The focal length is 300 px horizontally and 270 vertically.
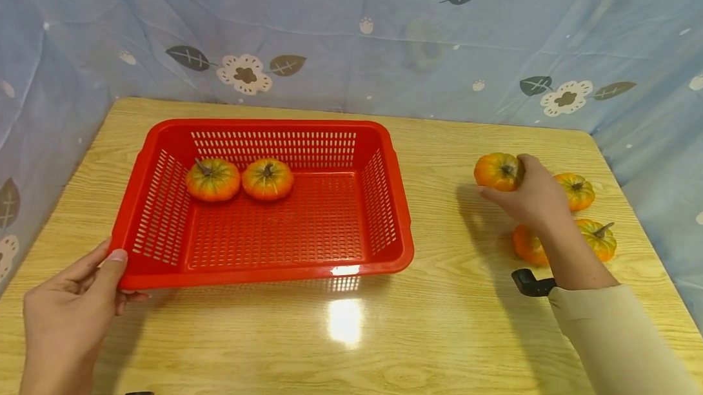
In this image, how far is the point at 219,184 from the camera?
449 millimetres

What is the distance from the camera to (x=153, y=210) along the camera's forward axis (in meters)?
0.39

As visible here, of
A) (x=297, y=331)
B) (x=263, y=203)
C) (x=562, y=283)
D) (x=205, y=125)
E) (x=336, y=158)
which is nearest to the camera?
(x=562, y=283)

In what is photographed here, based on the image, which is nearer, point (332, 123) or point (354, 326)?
point (354, 326)

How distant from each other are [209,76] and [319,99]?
0.20 metres

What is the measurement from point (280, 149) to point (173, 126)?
0.16 metres

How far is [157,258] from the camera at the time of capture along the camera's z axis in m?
0.38

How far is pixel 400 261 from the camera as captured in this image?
1.178ft

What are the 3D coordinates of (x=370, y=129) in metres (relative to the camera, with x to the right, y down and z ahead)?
(0.030, -0.118, 0.469)

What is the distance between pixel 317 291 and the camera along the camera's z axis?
43.2 centimetres

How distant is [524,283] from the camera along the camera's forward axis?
0.40m

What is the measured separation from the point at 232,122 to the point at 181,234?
0.20 m

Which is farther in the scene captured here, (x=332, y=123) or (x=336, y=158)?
(x=336, y=158)

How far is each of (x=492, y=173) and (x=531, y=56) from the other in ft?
0.82

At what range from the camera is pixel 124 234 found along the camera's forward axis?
34.3 centimetres

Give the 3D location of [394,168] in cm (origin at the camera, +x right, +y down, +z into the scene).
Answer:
(6.1, -4.6, 43.2)

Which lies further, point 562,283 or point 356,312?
point 356,312

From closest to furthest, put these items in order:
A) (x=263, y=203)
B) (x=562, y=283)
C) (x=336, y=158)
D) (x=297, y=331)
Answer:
(x=562, y=283)
(x=297, y=331)
(x=263, y=203)
(x=336, y=158)

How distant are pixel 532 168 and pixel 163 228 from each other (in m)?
0.51

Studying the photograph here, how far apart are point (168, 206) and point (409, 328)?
0.39 m

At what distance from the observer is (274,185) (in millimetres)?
457

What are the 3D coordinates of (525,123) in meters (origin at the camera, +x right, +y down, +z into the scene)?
(0.378, -0.179, 0.655)

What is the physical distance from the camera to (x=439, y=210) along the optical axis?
52.7 cm
